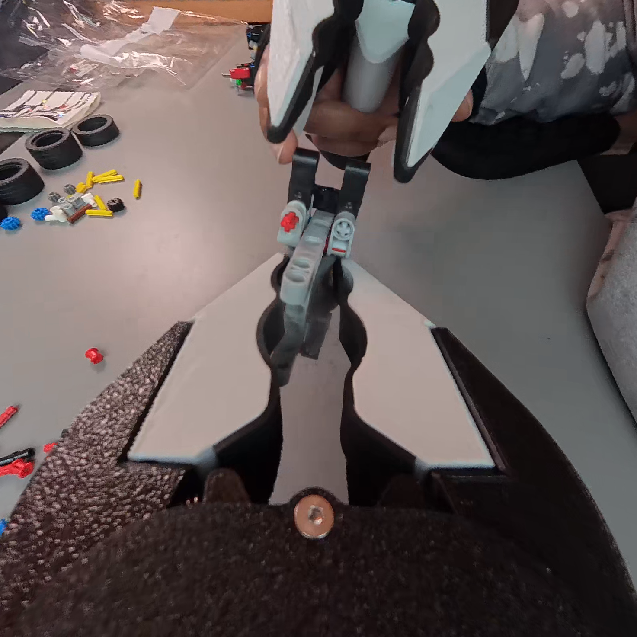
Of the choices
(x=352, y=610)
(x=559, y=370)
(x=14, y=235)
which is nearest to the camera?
(x=352, y=610)

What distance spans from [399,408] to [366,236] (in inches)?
8.37

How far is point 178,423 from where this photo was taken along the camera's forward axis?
7.1 centimetres

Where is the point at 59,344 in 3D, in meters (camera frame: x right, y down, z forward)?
(-0.171, 0.016, 0.229)

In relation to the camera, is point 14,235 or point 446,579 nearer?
point 446,579

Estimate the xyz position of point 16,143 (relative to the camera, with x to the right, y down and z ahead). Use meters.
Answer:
(-0.336, -0.196, 0.368)

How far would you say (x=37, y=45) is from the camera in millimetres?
424

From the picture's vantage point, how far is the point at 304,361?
0.706ft

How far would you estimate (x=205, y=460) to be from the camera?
0.07 m

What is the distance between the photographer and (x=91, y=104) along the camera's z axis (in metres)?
0.39

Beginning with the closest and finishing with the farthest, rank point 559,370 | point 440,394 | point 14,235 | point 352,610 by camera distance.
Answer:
point 352,610
point 440,394
point 559,370
point 14,235

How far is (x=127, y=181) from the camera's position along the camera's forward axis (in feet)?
1.06

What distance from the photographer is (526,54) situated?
0.24 metres

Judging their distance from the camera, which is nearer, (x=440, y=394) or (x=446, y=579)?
(x=446, y=579)

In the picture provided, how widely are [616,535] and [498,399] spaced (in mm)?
148

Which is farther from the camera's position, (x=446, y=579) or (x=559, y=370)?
(x=559, y=370)

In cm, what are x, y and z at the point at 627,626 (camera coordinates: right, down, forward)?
(4.0, 3.9, 4.9)

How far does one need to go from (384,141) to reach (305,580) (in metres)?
0.22

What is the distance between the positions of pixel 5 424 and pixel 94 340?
62 mm

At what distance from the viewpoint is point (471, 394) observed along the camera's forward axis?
0.256 ft

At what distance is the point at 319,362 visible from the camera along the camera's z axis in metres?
0.21

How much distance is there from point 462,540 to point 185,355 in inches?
2.62

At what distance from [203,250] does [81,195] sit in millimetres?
139
